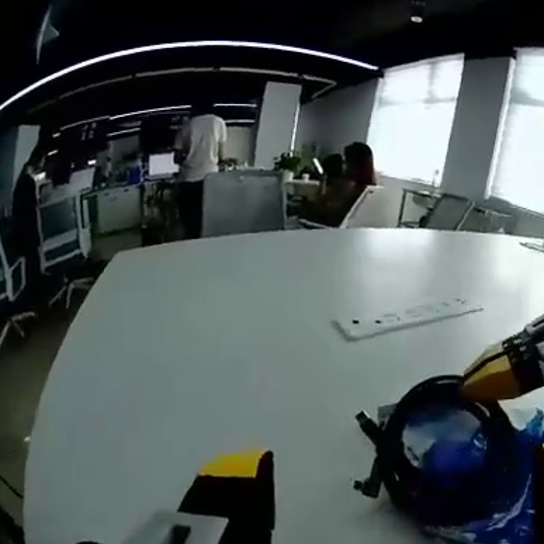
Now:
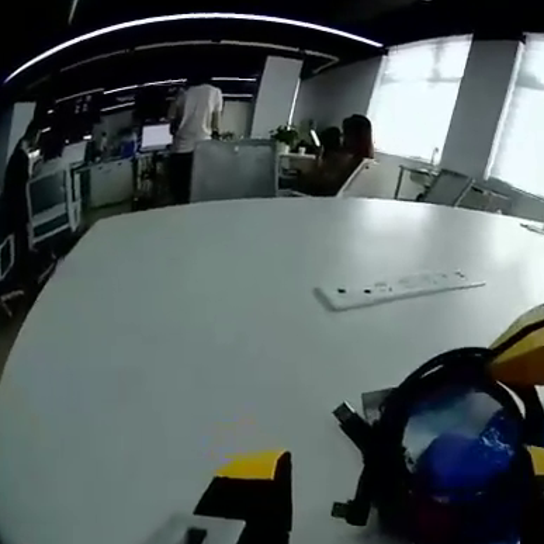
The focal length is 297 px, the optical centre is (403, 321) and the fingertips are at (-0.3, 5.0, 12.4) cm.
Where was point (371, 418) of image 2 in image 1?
[384, 424]
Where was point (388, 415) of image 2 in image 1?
[392, 423]
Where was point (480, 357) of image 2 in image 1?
[455, 383]
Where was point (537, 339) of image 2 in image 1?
[491, 368]
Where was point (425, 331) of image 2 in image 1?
[428, 354]
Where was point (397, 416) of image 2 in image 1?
[398, 424]
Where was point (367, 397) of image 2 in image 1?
[382, 409]
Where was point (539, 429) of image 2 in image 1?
[511, 428]
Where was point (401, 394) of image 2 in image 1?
[400, 408]
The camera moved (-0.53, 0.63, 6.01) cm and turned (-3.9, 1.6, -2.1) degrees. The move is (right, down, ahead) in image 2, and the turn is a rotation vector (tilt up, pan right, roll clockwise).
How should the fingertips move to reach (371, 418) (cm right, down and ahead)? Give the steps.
In image 1: (384, 424)
Lens distortion: too large to triangulate
Estimated depth ≈ 20.3 cm
Right of the camera ≈ -2.3 cm
Down from the camera ≈ 6.9 cm
Offset = (right, down, depth) - fingertips = (-2.3, 6.9, 20.3) - (-0.3, 5.0, 12.4) = (-2.0, 1.9, 7.9) cm
Would the fingertips close on that exact spot? no
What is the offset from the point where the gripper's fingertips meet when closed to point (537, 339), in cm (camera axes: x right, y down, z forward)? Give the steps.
In image 1: (491, 368)
Lens distortion: too large to triangulate
Estimated depth ≈ 13.3 cm
Right of the camera ≈ 6.5 cm
Down from the camera ≈ 0.9 cm
Offset = (right, down, depth) - fingertips = (6.5, 0.9, 13.3) - (-0.3, 5.0, 12.4) = (6.8, -4.1, 0.9) cm
Would the fingertips close on that exact spot? no
